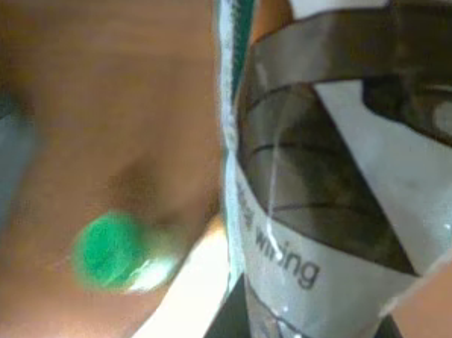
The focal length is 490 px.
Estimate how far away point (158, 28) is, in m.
0.664
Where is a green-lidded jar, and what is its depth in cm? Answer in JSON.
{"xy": [128, 253], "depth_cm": 46.5}
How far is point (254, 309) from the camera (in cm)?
7.0
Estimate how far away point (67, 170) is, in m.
0.650
